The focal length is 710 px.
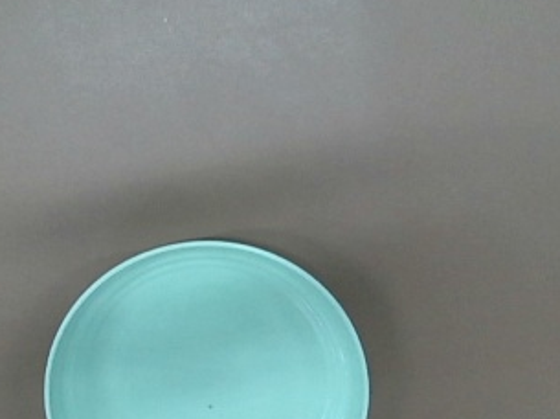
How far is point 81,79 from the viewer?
41.5 cm

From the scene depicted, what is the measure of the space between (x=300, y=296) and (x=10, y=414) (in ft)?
0.67

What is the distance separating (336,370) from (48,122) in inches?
9.17

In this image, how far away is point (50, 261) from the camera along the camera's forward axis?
1.410 ft

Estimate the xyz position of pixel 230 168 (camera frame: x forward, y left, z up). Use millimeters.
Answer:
(432, 31, 25)

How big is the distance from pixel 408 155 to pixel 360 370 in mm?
133

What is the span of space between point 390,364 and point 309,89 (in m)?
0.18

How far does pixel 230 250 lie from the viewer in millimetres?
420

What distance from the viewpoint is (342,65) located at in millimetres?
430

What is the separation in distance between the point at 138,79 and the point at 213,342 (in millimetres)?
168

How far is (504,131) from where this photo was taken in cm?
44.5

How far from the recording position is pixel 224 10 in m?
0.42

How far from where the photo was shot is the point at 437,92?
43.8 centimetres

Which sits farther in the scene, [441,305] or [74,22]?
[441,305]

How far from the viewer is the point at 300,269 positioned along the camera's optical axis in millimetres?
420

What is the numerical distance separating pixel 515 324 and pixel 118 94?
28.6cm

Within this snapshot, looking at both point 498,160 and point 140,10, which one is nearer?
point 140,10

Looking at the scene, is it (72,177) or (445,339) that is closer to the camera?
(72,177)

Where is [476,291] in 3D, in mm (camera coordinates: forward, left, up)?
(460, -122, -52)

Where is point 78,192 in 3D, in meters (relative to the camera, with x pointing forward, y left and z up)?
(0.425, 0.124, 0.011)

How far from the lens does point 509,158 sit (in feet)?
1.47
